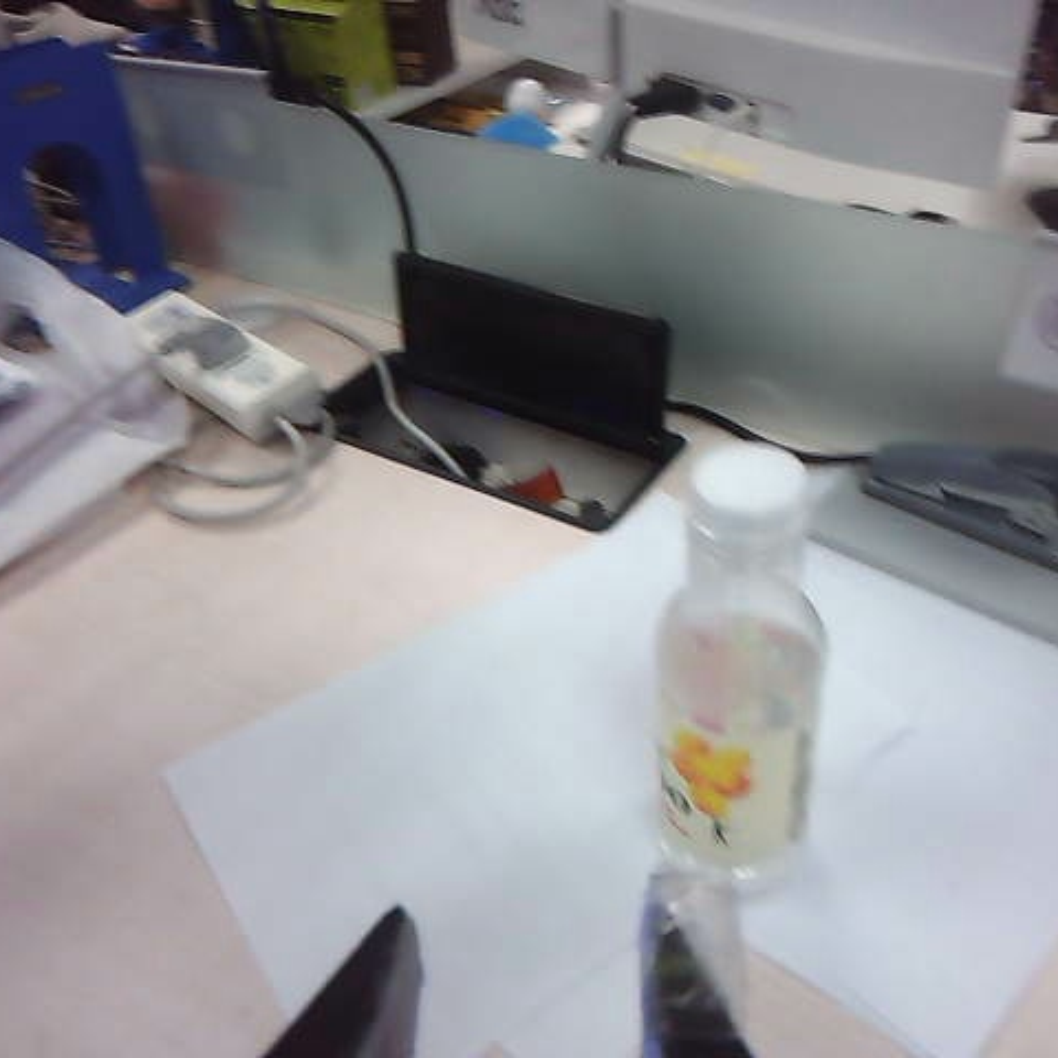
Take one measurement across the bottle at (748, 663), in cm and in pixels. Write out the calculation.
Actual size ≈ 5.8 cm
Opposite edges: (659, 661), (822, 665)
Apparent size = sqrt((822 - 659)^2 + (665 - 661)^2) = 163 px
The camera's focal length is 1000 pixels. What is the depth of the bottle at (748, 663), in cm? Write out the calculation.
Depth = focal length * actual size / apparent size = 1000 * 5.8 / 163 = 35.6 cm
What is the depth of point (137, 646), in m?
0.55
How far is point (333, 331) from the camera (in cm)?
80.6
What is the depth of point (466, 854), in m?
0.45
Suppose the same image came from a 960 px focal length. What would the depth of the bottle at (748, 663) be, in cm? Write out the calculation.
Depth = focal length * actual size / apparent size = 960 * 5.8 / 163 = 34.2 cm
